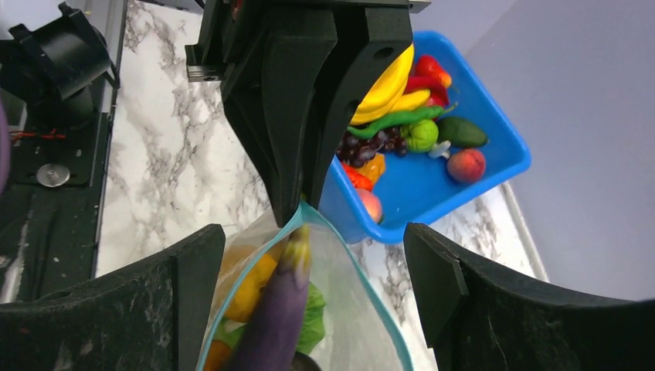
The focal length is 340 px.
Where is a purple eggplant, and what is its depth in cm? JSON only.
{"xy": [265, 349], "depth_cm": 21.8}
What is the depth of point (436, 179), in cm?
62.8
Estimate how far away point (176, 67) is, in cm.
51.7
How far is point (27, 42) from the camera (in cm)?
28.7
